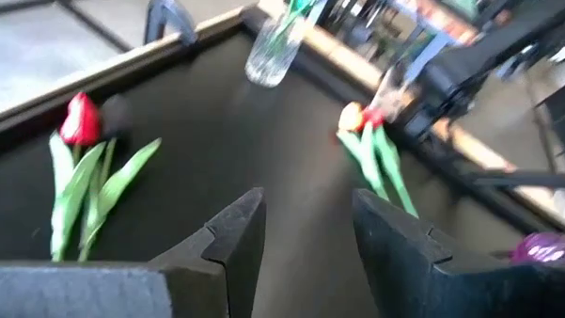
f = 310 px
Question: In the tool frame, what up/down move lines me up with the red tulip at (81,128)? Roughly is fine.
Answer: You'd move 2 centimetres down.

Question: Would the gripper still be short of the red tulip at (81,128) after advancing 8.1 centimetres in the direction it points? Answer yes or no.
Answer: yes

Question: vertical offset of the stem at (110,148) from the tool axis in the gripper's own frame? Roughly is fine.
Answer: It's 5 centimetres down.

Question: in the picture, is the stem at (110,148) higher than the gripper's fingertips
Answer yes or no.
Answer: Yes.

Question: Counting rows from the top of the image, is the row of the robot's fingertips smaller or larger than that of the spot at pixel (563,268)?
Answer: The row number is smaller for the robot's fingertips.

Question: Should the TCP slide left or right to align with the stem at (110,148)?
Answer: Hmm, left.

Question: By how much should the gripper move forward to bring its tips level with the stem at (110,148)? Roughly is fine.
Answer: 19 centimetres in the pointing direction.

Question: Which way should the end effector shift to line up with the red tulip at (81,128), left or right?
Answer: Left, that's it.

